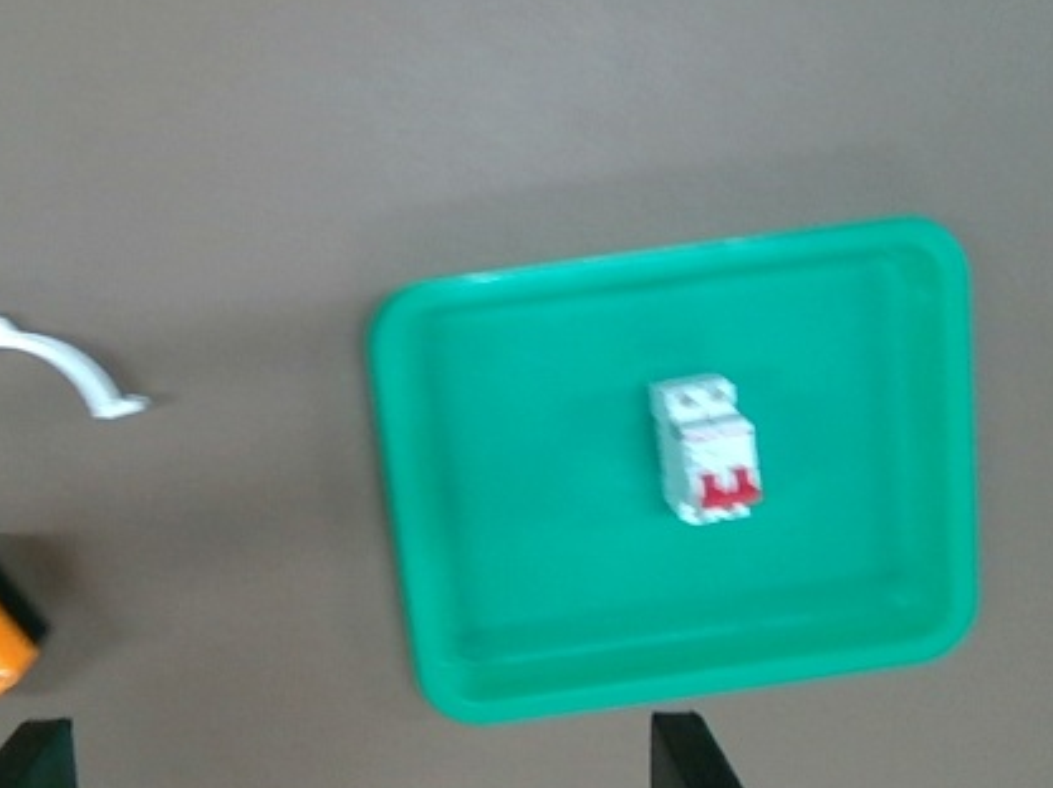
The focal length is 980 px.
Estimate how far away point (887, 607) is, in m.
0.59
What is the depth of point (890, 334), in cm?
56.5
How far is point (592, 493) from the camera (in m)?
0.58
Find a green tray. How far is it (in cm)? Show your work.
Position in the image: (564, 594)
Endpoints: (391, 511), (972, 431)
Size in pixels = √((972 − 391)² + (511 − 431)²) = 586 px
Actual size ≈ 33.2 cm
Distance from the camera = focal length × actual size / size in pixels = 980 × 33.2 / 586 = 55.5 cm
